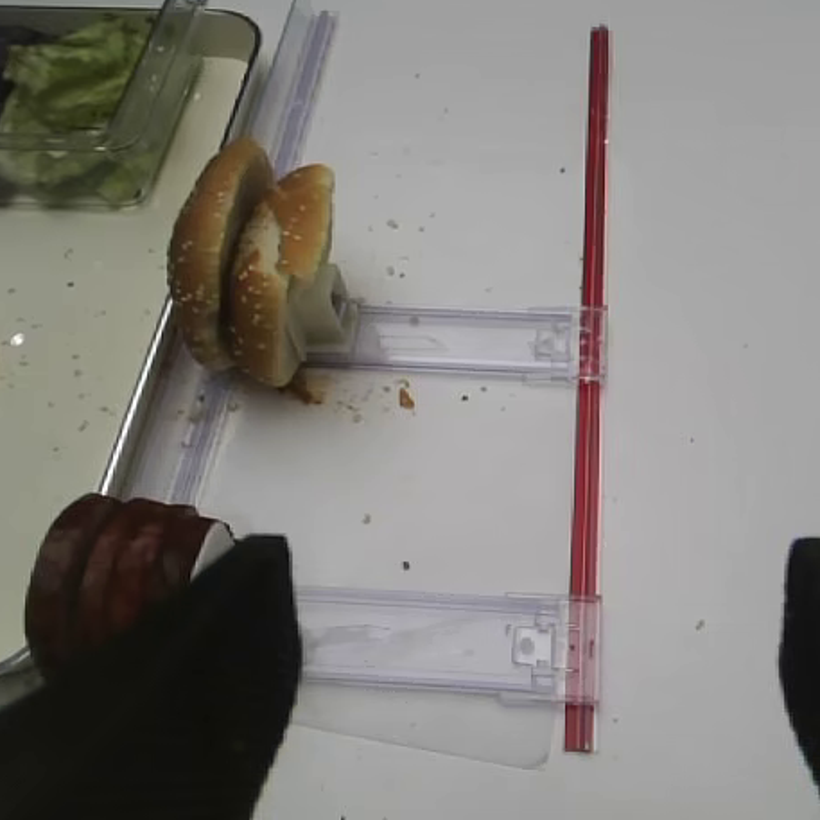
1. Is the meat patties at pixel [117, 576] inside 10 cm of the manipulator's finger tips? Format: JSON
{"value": false}
